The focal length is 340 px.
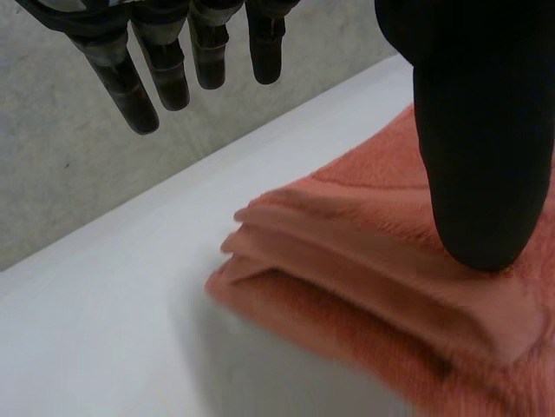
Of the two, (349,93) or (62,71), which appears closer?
(62,71)

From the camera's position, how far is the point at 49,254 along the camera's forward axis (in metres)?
0.504

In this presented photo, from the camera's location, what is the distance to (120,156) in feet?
1.951

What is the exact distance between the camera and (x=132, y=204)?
57.0 cm

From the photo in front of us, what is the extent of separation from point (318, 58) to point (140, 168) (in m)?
0.439

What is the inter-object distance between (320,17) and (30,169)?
24.42 inches

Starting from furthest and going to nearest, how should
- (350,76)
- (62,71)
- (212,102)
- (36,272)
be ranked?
(350,76)
(212,102)
(62,71)
(36,272)

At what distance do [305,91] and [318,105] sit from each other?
9.2 centimetres

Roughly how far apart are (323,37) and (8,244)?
2.327 ft

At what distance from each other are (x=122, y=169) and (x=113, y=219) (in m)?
0.110

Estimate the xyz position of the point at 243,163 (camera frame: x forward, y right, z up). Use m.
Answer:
(0.513, -0.053, 0.072)

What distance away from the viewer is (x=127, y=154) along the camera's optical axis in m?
0.599

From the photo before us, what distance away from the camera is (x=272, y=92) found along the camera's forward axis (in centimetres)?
70.2

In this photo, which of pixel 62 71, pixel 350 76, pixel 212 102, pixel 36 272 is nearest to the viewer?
pixel 36 272

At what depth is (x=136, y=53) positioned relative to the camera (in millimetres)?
569

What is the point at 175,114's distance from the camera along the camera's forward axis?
2.037 feet

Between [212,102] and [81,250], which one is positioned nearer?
[81,250]

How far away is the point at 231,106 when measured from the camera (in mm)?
667

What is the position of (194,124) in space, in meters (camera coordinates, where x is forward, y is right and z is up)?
(0.642, -0.158, 0.164)

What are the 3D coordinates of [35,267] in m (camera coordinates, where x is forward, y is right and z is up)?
(0.477, -0.344, -0.079)

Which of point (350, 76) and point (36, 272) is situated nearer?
point (36, 272)

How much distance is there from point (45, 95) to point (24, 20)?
0.105 metres

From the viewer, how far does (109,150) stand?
58.4cm
